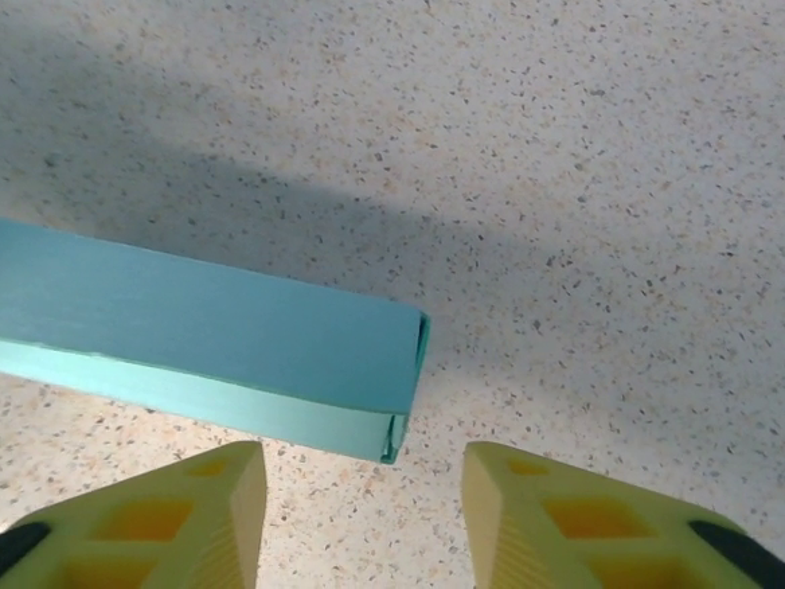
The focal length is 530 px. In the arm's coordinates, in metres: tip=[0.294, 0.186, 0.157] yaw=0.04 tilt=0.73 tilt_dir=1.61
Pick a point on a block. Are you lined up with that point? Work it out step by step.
Block: at (293, 361)
Spot straight below the gripper: (364, 452)
Error right in the picture ≈ -0.016 m
Error up in the picture ≈ 0.022 m
Picture right, in the arm's axes = (cos(yaw), sin(yaw)) = (cos(0.04), sin(0.04)) = (0.999, 0.040)
Picture up, in the arm's axes = (-sin(yaw), cos(yaw)) = (-0.040, 0.999)
Move = error right × picture right + error up × picture up = -0.016 × (0.999, 0.040) + 0.022 × (-0.040, 0.999) = (-0.017, 0.021) m
Goal = tip + move = (0.294, 0.186) + (-0.017, 0.021) = (0.277, 0.207) m
Length of the move = √((-0.017)² + 0.021²) = 0.027 m
Lined up (within 0.02 m)? 0.027 ≥ 0.02, so no
